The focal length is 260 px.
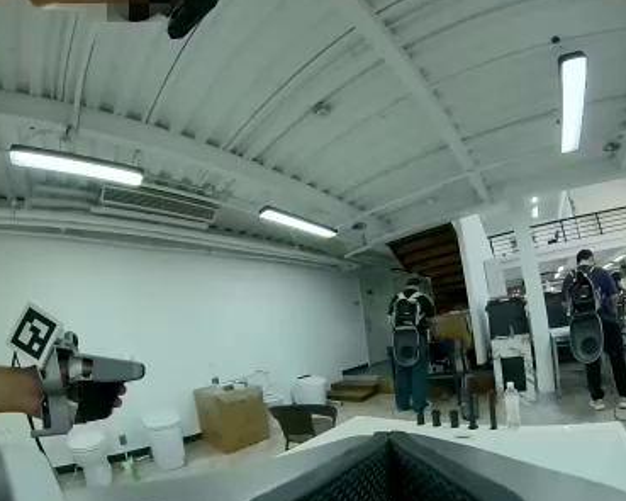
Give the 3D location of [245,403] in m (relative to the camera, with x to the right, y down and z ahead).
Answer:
(-0.849, 1.650, 2.619)

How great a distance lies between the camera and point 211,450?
237.2 centimetres

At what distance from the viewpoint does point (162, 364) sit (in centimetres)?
290.5

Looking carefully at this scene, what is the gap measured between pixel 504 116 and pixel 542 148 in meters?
0.819

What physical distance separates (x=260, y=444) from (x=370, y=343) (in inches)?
136.43

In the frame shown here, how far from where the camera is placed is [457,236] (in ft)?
12.758

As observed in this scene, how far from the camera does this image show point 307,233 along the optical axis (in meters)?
4.264

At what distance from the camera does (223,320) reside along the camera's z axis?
11.857 ft

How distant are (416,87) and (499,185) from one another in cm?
221.0

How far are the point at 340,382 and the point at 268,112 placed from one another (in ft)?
13.848

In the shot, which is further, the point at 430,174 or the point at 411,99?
the point at 430,174

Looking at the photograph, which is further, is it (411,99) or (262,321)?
(262,321)

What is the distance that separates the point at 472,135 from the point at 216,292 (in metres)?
3.698

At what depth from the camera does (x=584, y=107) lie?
144.0 centimetres

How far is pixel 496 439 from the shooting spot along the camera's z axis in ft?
2.301

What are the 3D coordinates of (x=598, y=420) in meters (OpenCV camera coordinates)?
(2.351, 1.367, 0.958)

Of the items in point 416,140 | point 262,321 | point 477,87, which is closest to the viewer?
point 477,87

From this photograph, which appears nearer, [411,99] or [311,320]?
[411,99]

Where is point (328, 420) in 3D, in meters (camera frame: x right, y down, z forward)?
(0.057, 1.365, 1.812)

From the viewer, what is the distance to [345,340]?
4.959 metres

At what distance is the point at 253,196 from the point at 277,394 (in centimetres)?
282.2

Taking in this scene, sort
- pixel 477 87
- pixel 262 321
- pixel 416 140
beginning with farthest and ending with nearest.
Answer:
pixel 262 321
pixel 416 140
pixel 477 87

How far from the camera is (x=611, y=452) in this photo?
29.0 cm
